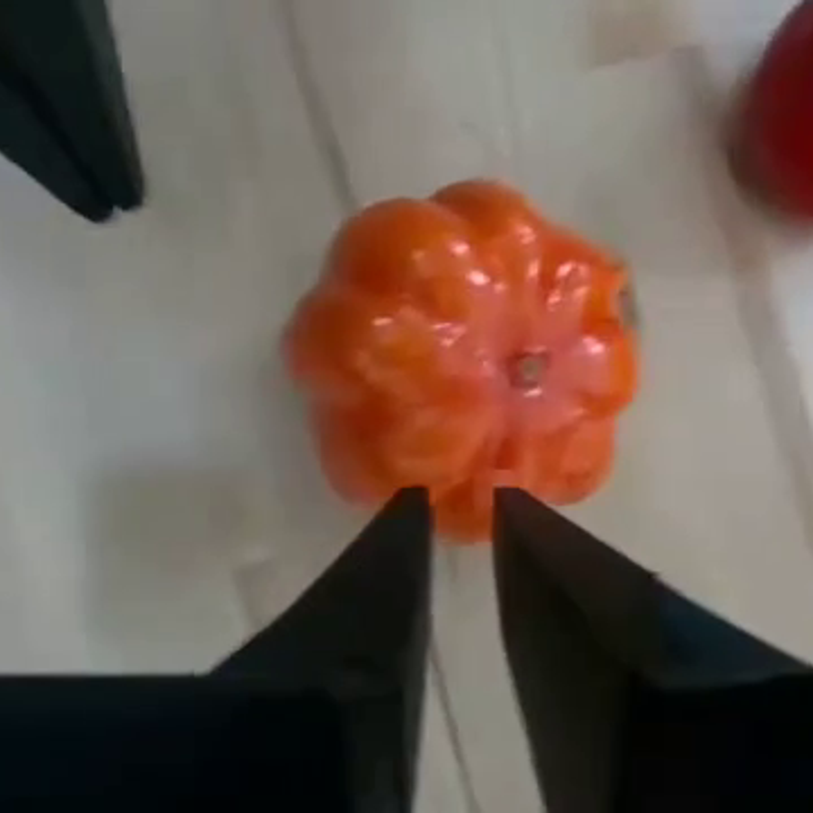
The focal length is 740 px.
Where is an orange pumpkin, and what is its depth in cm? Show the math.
Position in the image: (464, 342)
Endpoints: (306, 295), (615, 415)
Apparent size = sqrt((615 - 306)^2 + (415 - 295)^2) = 331 px
Physical size: about 7.0 cm
Depth = focal length * physical size / apparent size = 740 * 7.0 / 331 = 15.6 cm
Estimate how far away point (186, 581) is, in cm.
19.4
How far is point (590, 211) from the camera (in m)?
0.214
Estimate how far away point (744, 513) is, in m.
0.217
